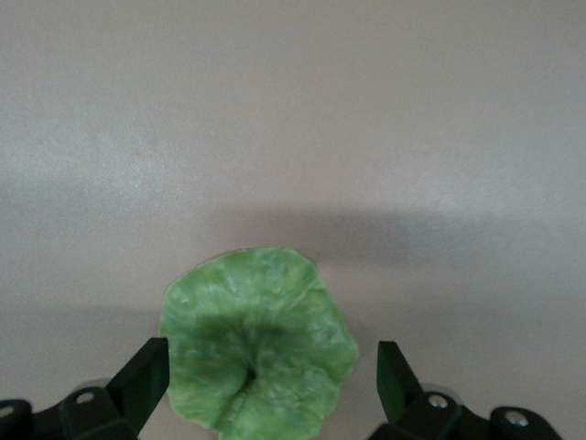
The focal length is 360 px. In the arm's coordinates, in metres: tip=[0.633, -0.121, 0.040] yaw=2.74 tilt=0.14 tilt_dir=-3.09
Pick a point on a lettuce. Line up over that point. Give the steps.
Lettuce: at (256, 338)
Where the gripper would land: (269, 333)
Gap right in the image: about -0.007 m
Gap up in the image: about -0.003 m
Image right, in the arm's axes = (cos(yaw), sin(yaw)) = (cos(2.74), sin(2.74)) = (-0.920, 0.391)
Image up, in the arm's axes = (-sin(yaw), cos(yaw)) = (-0.391, -0.920)
Move = gap right * image right + gap up * image up = -0.007 * (-0.920, 0.391) + (-0.003) * (-0.391, -0.920) = (0.008, 0.000) m
New position = tip + move = (0.633, -0.121) + (0.008, 0.000) = (0.641, -0.121) m
Distance to move = sqrt(0.008^2 + 0.000^2) = 0.008 m
Lined up before moving (within 0.02 m)? 0.008 < 0.02, so yes
